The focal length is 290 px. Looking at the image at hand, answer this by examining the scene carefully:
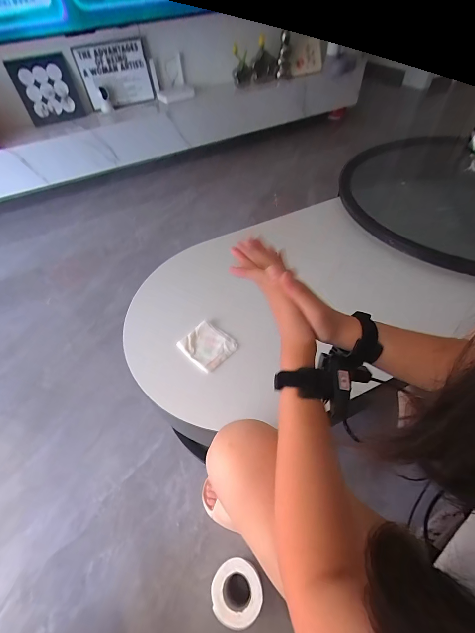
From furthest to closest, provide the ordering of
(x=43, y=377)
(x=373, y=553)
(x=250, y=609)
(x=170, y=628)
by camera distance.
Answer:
(x=43, y=377) → (x=170, y=628) → (x=250, y=609) → (x=373, y=553)

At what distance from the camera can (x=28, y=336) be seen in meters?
1.131

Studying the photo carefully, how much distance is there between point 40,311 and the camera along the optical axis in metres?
1.205

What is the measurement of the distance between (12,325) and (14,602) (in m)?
0.879

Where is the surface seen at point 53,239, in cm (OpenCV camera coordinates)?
(-112.4, -47.0, 178.1)

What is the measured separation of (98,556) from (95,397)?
42.2 cm

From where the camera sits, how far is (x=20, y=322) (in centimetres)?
117.1

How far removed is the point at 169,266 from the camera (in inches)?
33.42

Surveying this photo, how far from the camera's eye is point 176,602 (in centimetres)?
65.8

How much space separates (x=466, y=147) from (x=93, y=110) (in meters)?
1.855

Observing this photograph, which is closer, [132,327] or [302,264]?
[132,327]

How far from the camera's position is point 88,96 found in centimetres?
148.9

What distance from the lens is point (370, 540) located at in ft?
0.705

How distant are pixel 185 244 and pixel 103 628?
1.392 metres

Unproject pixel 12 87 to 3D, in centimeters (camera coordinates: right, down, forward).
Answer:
(-106.9, -108.8, 138.1)

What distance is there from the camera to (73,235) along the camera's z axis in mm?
1799

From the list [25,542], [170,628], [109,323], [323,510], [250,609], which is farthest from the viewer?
[109,323]

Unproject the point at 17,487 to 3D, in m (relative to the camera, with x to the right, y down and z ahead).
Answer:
(-0.618, 0.481, 0.818)

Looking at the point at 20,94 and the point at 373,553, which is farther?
the point at 20,94

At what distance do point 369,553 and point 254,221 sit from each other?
88.18 inches

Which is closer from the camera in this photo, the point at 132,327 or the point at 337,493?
the point at 337,493

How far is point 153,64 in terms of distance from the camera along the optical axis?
55.33 inches

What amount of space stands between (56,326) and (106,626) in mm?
940
